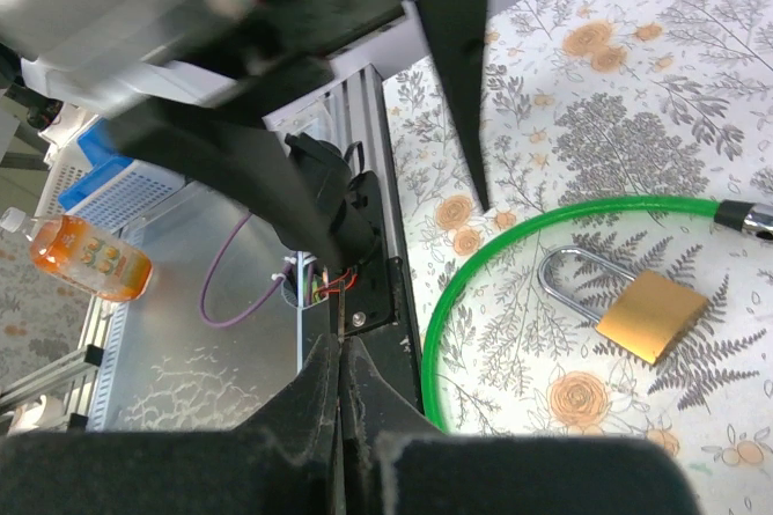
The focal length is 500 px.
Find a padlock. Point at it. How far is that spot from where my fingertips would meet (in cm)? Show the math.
Where the fingertips would meet: at (342, 345), depth ≈ 14.9 cm
Padlock: at (655, 311), depth ≈ 33.6 cm
Forward = object depth − fingertip depth = 33.6 − 14.9 = 18.7 cm
Right of the fingertips ≈ 21.1 cm
Down from the fingertips ≈ 0.1 cm
Total distance = √(forward² + right² + down²) = √(18.7² + 21.1² + 0.1²) = 28.2 cm
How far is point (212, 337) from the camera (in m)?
0.62
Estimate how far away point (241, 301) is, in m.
0.62
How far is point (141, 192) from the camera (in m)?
0.83
